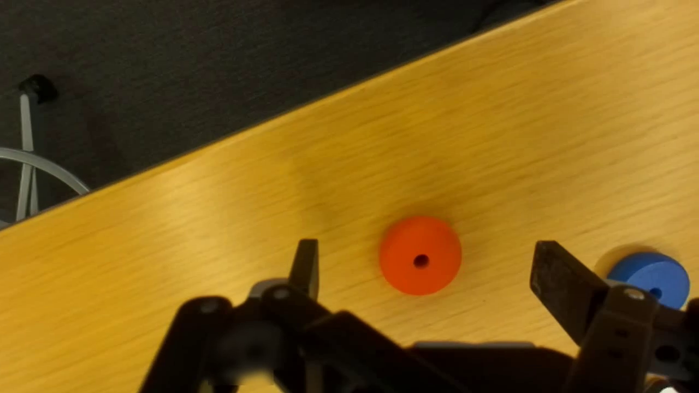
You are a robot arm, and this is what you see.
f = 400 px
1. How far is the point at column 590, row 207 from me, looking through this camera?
Roughly 18.9 cm from the viewpoint.
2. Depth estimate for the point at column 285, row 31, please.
Roughly 113.7 cm.
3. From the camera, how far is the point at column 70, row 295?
Somewhere near 18.5 cm.
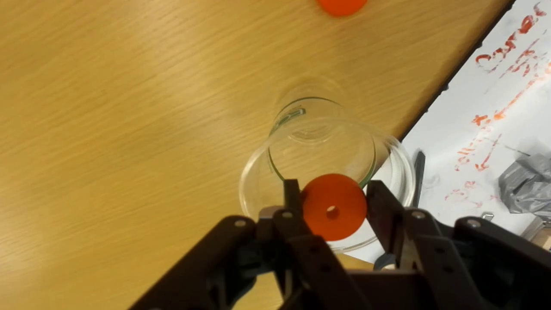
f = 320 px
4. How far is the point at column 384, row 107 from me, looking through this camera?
Roughly 25.8 cm from the viewpoint.
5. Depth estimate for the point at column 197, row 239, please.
Roughly 34.1 cm.
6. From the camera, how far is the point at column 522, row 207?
Somewhere near 29.2 cm.
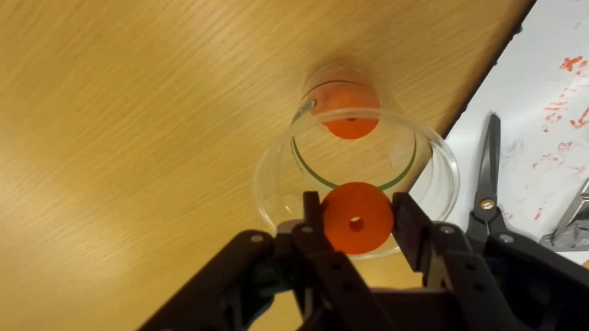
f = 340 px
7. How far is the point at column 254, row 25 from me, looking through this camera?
Roughly 21.6 cm from the viewpoint.
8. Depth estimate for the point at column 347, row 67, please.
Roughly 22.7 cm.
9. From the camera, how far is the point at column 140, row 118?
Somewhere near 26.8 cm.
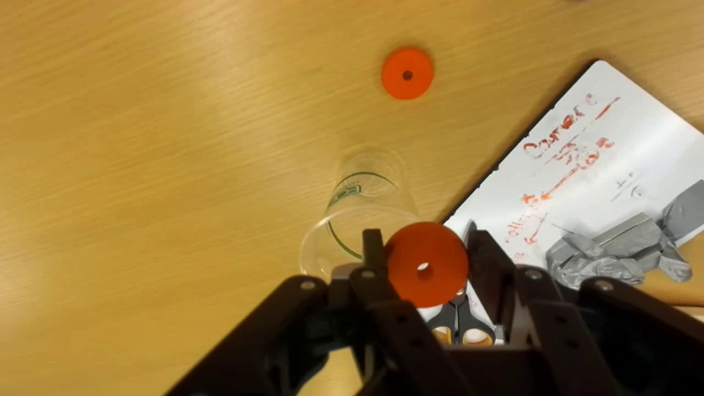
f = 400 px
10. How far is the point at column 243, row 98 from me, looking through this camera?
Roughly 31.5 cm from the viewpoint.
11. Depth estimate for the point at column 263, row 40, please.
Roughly 29.0 cm.
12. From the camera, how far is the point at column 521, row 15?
Somewhere near 27.4 cm.
